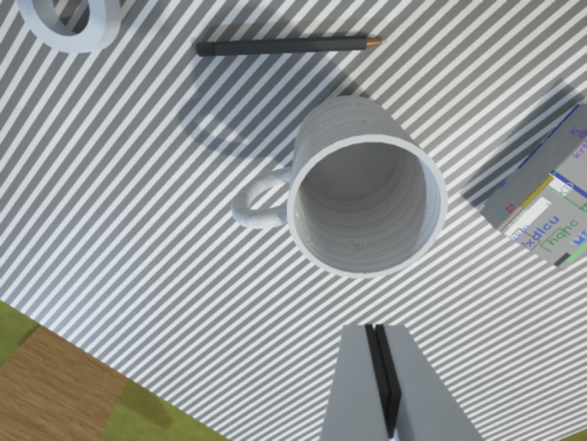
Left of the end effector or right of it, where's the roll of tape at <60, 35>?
To center on the roll of tape at <60, 35>, the arm must translate left.
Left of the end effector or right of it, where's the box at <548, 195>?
To center on the box at <548, 195>, the arm must translate right.
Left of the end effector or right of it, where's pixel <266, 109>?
To center on pixel <266, 109>, the arm must translate left.
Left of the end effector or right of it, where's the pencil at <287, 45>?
To center on the pencil at <287, 45>, the arm must translate left.
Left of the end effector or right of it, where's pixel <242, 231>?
To center on pixel <242, 231>, the arm must translate left.
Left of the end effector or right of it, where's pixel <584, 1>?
To center on pixel <584, 1>, the arm must translate right.
